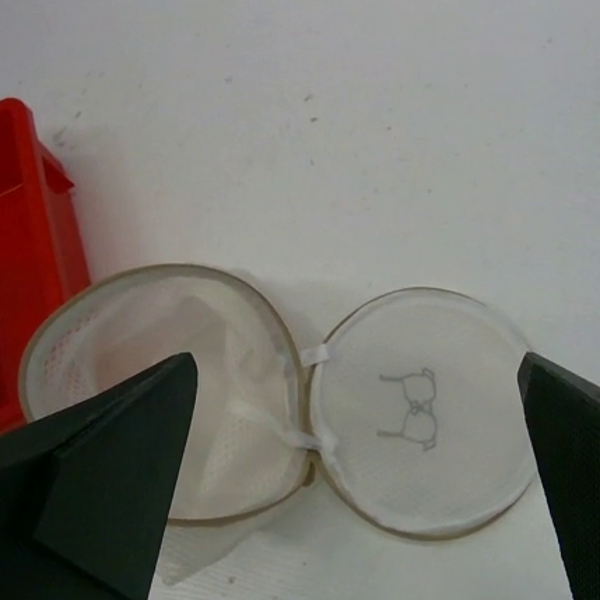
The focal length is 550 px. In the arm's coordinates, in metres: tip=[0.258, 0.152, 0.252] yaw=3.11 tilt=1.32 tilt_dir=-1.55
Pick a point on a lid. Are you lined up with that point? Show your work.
Lid: at (357, 360)
Where the gripper would land if lowered vertically: (428, 465)
Error right in the picture ≈ -0.043 m
Error up in the picture ≈ 0.069 m
Picture right, in the arm's axes = (cos(yaw), sin(yaw)) = (cos(3.11), sin(3.11)) = (-1.000, 0.032)
Picture up, in the arm's axes = (-sin(yaw), cos(yaw)) = (-0.032, -1.000)
Move = error right × picture right + error up × picture up = -0.043 × (-1.000, 0.032) + 0.069 × (-0.032, -1.000) = (0.041, -0.070) m
New position = tip + move = (0.258, 0.152) + (0.041, -0.070) = (0.299, 0.082) m
Length of the move = √(0.041² + (-0.070)²) = 0.081 m
Lined up (within 0.02 m)? 0.081 ≥ 0.02, so no
